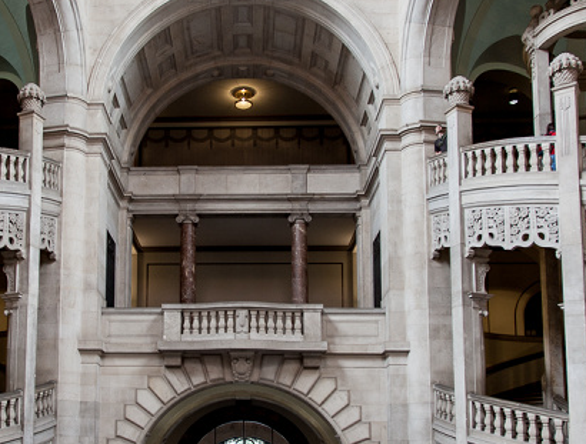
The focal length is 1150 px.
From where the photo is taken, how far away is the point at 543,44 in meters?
17.5

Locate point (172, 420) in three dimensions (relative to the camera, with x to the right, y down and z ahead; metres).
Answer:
(-2.17, 3.55, 20.84)

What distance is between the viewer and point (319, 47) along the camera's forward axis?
22865 millimetres

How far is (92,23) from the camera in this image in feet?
66.4

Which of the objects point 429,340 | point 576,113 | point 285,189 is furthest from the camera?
point 285,189

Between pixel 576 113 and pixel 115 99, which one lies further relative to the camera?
pixel 115 99

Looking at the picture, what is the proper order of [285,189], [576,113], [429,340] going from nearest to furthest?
1. [576,113]
2. [429,340]
3. [285,189]

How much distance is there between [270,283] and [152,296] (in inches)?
117

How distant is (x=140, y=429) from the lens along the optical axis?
64.3 ft

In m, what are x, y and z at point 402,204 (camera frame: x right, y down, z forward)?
(1.81, -0.29, 19.23)

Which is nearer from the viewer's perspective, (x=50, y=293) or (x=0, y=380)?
(x=50, y=293)

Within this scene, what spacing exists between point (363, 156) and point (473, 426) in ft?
26.5

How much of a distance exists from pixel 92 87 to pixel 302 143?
27.1 feet

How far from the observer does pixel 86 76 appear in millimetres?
19801

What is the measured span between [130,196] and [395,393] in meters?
7.56

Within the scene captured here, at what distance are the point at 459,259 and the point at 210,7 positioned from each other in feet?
24.1

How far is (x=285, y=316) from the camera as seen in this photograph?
65.8 feet

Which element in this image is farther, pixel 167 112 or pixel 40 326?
pixel 167 112

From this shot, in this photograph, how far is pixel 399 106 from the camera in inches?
773

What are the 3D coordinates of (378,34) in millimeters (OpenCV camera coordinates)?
(1491, -3279, 20149)

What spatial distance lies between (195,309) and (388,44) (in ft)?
18.6

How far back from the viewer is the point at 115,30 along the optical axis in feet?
66.4

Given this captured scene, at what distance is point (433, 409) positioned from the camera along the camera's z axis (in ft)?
60.9
